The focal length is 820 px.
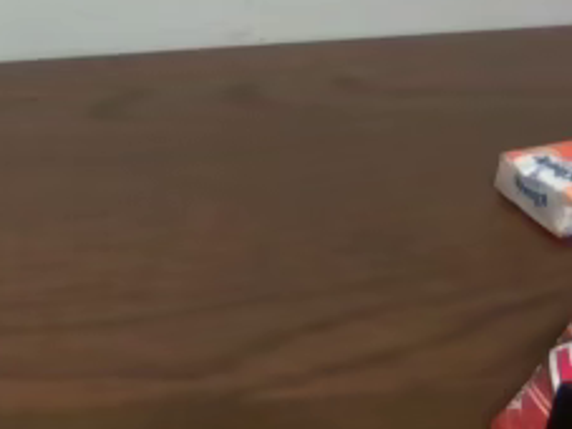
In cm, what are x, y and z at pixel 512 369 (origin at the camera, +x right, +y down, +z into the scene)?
(8.6, 6.1, 35.1)

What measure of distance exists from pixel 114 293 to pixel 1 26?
0.284 meters

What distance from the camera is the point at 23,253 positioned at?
15.26 inches

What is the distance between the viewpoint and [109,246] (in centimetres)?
39.8

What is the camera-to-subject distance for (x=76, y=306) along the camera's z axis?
359mm

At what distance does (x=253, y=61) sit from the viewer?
58.4cm

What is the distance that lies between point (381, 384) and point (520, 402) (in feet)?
0.162

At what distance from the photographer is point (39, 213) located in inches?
16.43

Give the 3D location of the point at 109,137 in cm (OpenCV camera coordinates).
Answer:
(-10.8, -4.7, 48.8)

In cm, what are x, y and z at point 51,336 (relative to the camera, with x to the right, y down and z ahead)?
(-10.1, 5.3, 34.3)

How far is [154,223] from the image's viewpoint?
1.363 feet

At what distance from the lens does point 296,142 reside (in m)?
0.493

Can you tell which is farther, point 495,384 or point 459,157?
point 459,157

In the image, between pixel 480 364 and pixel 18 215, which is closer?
pixel 480 364

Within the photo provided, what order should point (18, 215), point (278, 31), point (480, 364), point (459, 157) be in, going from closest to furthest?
1. point (480, 364)
2. point (18, 215)
3. point (459, 157)
4. point (278, 31)

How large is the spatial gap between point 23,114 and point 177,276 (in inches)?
7.63

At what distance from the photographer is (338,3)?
60.5 centimetres

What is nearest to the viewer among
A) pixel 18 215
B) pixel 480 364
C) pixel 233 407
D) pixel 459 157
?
pixel 233 407

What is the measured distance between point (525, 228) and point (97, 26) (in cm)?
31.9

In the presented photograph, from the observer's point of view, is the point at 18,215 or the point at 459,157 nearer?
the point at 18,215

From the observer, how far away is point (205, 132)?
496 mm

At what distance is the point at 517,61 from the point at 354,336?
316 millimetres

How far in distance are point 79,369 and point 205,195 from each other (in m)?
0.141
